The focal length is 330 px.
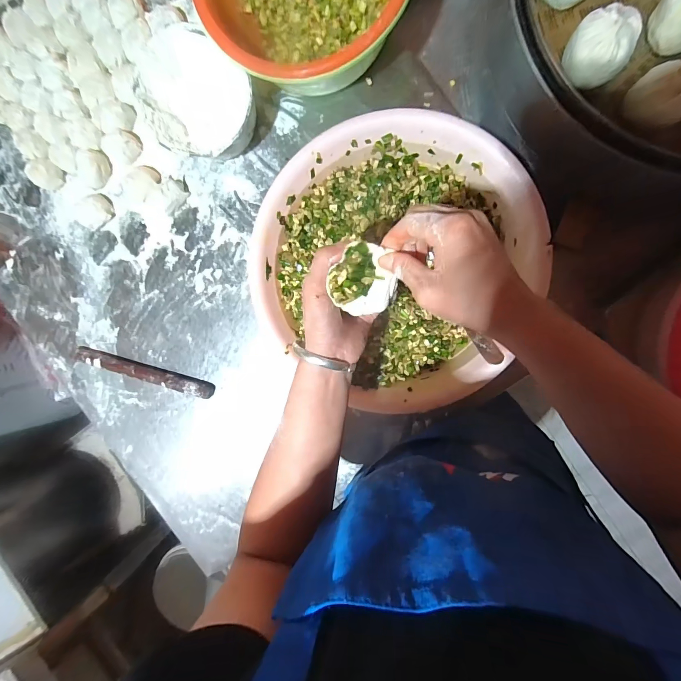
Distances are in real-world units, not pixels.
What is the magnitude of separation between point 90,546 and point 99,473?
0.717 ft

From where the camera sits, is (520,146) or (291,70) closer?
(291,70)

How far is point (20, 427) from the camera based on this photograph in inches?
40.02

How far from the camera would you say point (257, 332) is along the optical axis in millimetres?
570

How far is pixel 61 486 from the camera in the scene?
1.025 metres

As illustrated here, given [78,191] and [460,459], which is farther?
[78,191]

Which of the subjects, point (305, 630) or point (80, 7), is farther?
point (80, 7)

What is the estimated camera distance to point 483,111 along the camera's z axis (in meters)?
0.520

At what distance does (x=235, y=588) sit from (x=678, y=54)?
2.214ft

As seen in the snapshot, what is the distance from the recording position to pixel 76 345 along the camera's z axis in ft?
1.979

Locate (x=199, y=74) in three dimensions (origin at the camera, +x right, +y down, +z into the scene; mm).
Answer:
(-189, -356, 449)

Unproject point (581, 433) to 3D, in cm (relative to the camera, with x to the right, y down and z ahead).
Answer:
(18.5, 7.1, 25.7)

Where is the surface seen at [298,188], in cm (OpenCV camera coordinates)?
(-5.3, -19.1, 42.0)

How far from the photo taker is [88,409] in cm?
61.6

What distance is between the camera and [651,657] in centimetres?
14.2

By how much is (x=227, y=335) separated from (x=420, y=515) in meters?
0.441

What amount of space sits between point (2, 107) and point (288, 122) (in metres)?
0.475

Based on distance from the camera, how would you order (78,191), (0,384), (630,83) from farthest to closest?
(0,384), (78,191), (630,83)

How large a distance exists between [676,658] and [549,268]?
0.329 meters

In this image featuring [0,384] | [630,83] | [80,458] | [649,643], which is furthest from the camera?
[80,458]

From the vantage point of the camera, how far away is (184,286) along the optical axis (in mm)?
571

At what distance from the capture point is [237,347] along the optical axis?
0.572 metres

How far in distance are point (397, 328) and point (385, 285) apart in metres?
0.145
